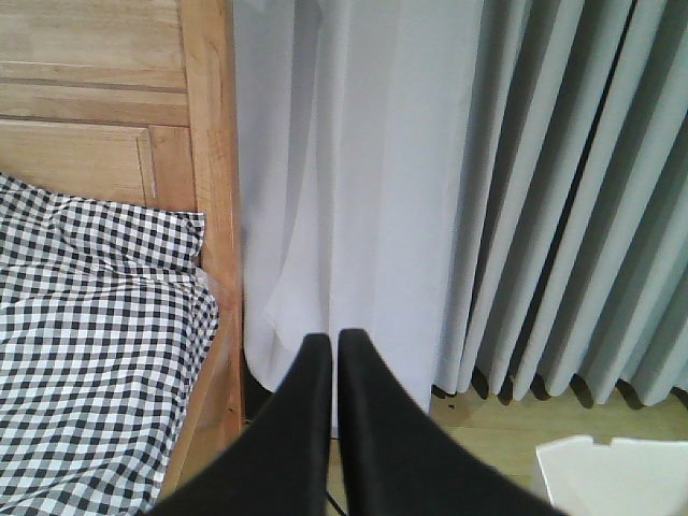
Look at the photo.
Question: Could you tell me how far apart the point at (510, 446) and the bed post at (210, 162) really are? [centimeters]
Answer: around 95.7 cm

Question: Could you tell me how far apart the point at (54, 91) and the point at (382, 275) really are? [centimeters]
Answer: around 63.9 cm

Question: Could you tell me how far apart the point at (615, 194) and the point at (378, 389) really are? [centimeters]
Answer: around 117.7 cm

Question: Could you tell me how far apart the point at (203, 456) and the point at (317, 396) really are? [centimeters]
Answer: around 83.2 cm

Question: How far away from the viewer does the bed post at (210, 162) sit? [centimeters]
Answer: around 85.2 cm

